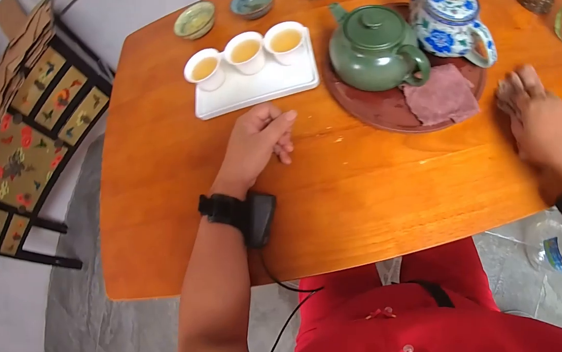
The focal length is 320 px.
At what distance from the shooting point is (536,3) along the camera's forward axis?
0.38 m

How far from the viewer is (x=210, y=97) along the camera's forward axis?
1.628ft

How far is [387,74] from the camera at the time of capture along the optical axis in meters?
0.38

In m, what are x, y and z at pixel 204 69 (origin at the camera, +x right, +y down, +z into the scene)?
(-0.124, -0.161, 0.464)

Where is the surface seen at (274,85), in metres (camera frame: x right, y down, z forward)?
(-0.013, -0.137, 0.475)

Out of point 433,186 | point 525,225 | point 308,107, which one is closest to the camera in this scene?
point 433,186

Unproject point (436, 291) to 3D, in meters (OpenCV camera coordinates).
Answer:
(0.225, 0.178, 0.414)

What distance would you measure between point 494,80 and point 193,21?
0.56 metres

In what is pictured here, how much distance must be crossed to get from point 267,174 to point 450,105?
26.8 cm

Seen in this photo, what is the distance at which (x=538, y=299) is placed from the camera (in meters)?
0.84

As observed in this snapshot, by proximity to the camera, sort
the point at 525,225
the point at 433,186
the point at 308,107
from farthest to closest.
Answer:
the point at 525,225 → the point at 308,107 → the point at 433,186

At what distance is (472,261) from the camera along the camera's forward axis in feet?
1.64

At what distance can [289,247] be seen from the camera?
1.315ft

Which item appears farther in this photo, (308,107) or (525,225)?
(525,225)

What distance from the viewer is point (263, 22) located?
21.44 inches

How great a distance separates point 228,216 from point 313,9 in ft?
1.30

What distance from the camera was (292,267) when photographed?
0.40m

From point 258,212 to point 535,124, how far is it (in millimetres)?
364

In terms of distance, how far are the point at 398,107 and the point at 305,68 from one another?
15.7cm

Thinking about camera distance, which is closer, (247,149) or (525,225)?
(247,149)

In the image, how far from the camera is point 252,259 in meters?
0.41

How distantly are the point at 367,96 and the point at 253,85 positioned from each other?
0.591 feet
